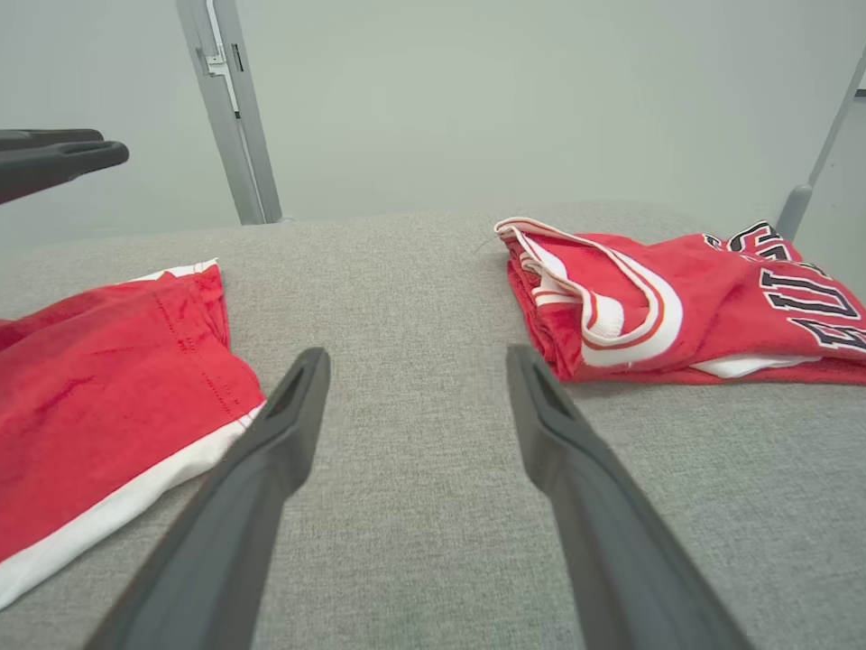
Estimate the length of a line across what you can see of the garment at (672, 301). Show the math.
Physical size ~ 21.0 cm
Edge pixels: (516, 298), (863, 305)
Apparent size = sqrt((863 - 516)**2 + (305 - 298)**2) = 347 px
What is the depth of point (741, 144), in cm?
73.9
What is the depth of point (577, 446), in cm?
7.9
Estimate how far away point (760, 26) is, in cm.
63.3
